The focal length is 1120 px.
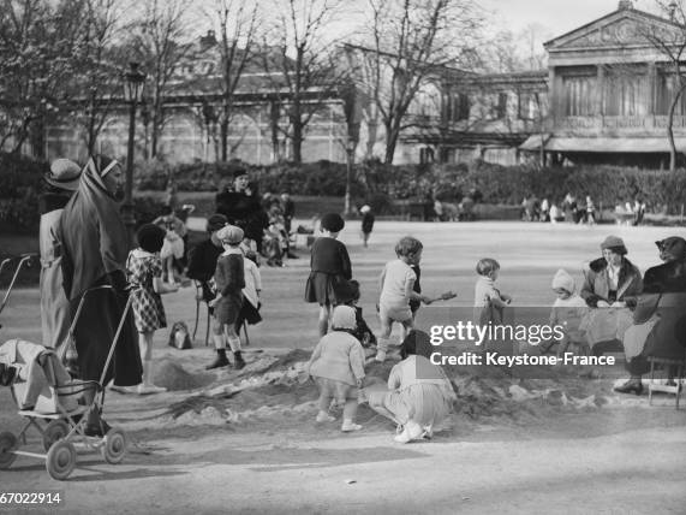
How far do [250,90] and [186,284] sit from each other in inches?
1782

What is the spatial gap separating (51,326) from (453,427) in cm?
270

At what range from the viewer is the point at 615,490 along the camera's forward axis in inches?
229

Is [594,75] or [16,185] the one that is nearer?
[16,185]

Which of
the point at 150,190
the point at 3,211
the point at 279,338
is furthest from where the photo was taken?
the point at 150,190

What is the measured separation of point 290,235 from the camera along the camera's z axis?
76.8 feet

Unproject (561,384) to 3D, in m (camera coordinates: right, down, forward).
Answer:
(1.71, 0.99, 8.73)

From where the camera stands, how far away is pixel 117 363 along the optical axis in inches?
270

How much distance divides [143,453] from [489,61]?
4905 centimetres

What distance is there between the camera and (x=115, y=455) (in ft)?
20.5

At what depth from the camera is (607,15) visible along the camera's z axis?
53145 mm

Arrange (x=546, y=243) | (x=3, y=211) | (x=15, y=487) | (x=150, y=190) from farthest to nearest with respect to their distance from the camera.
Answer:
(x=150, y=190) > (x=546, y=243) > (x=3, y=211) > (x=15, y=487)

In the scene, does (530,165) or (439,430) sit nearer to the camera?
(439,430)

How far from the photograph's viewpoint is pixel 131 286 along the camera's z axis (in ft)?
22.1

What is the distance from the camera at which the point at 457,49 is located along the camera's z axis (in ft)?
165

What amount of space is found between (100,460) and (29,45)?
19174mm

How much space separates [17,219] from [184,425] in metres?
15.5

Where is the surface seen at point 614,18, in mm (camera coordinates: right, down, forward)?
(12724, -11176, 52363)

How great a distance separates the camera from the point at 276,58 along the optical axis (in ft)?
173

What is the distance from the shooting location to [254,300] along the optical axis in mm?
10232

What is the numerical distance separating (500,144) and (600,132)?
5.21 metres

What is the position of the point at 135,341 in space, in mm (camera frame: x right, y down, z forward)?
(-1292, 519, 6961)

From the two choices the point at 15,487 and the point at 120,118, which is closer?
the point at 15,487
